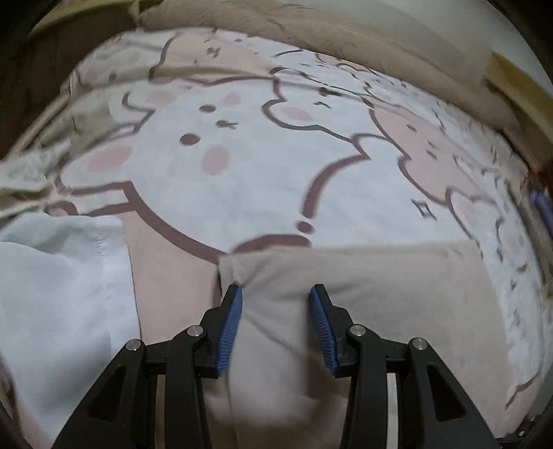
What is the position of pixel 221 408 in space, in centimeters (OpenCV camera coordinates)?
(-2.8, 9.3, 8.3)

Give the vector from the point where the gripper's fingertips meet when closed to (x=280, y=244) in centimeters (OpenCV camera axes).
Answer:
(0.5, -2.9, 2.0)

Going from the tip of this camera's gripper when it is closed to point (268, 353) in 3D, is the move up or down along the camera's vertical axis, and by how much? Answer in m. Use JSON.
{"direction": "down", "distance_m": 0.029}

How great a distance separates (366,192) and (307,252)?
10.6cm

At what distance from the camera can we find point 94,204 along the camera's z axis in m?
0.137

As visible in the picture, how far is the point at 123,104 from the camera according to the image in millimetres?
238

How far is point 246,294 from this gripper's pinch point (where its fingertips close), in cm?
1.9

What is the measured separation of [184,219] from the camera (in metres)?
0.150

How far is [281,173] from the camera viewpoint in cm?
19.4

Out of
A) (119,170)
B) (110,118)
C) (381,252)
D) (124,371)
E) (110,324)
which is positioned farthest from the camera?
(110,118)

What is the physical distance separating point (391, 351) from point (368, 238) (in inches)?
4.32

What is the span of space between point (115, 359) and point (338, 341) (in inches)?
3.50

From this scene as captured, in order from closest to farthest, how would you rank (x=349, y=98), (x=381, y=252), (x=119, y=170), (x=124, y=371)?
1. (x=124, y=371)
2. (x=381, y=252)
3. (x=119, y=170)
4. (x=349, y=98)

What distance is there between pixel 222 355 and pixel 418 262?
0.155 m

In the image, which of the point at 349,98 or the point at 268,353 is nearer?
the point at 268,353

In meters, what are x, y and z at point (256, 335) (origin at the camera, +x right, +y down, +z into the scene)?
(-0.010, 0.055, 0.108)

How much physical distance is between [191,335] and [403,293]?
0.134 m

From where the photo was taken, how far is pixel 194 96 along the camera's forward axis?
266mm

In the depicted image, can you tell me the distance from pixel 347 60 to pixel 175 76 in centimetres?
64.8

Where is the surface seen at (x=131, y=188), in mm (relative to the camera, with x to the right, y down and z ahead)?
(-128, -43, 156)

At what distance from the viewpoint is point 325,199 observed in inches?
7.19

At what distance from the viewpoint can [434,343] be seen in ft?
0.350

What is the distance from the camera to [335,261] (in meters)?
0.135

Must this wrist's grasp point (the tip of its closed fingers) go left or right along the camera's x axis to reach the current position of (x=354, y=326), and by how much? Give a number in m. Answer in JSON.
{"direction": "right", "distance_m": 0.034}

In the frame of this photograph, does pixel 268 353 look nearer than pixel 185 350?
No

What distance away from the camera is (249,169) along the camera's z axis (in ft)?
0.629

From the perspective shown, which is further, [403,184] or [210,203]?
[403,184]
